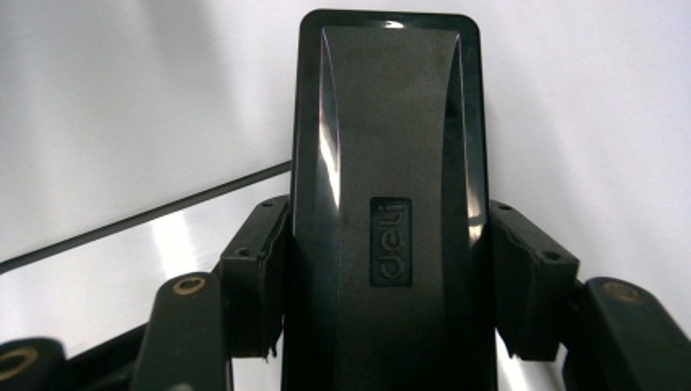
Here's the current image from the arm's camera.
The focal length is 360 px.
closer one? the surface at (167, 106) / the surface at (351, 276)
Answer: the surface at (351, 276)
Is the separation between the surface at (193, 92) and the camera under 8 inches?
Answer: yes
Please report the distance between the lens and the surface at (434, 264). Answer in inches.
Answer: 3.0 inches
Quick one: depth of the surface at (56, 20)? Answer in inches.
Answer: 5.0 inches
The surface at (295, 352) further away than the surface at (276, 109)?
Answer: no
